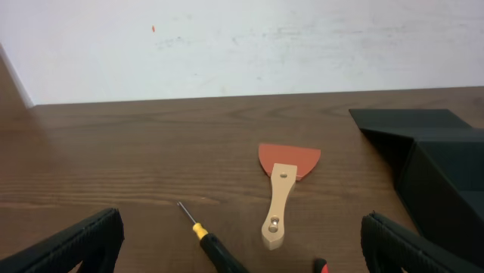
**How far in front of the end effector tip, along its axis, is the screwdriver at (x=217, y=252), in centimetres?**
10 centimetres or so.

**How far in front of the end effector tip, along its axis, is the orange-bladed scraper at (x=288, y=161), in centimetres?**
24 centimetres or so.

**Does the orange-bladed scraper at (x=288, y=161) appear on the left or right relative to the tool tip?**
Should be right.

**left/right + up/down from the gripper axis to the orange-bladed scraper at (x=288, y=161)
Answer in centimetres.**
Move the gripper 7 centimetres to the right and 12 centimetres down.

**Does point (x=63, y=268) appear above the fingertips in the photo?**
No.

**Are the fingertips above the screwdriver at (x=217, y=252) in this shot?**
Yes.

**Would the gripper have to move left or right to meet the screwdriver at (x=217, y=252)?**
Left for the screwdriver at (x=217, y=252).

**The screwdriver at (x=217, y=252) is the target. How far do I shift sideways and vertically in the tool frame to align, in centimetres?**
The alignment correction needed for the screwdriver at (x=217, y=252) in the tool frame is 3 centimetres to the left and 14 centimetres down.

